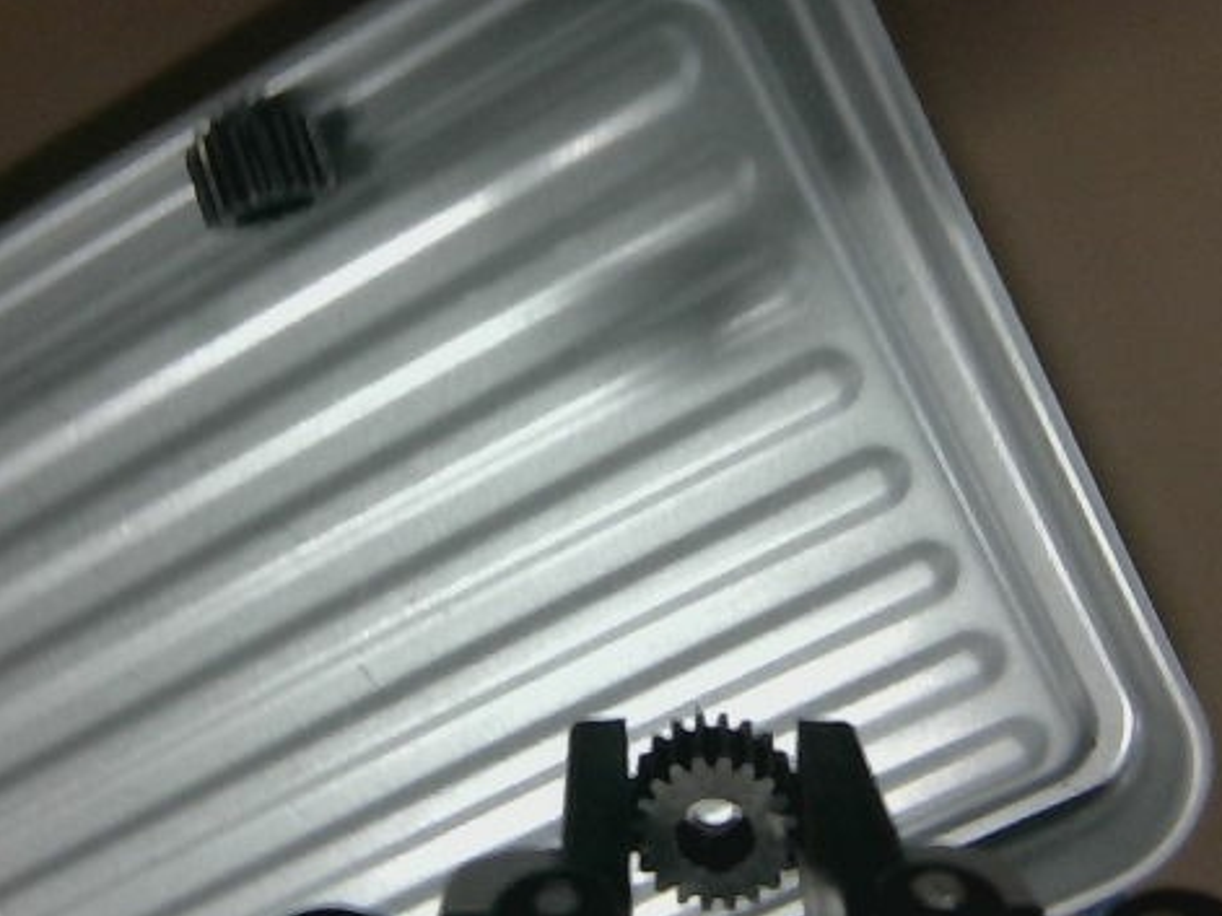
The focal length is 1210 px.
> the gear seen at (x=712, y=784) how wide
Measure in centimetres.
1.7 centimetres, roughly.
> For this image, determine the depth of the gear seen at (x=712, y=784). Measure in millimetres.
I'd say 142 millimetres.
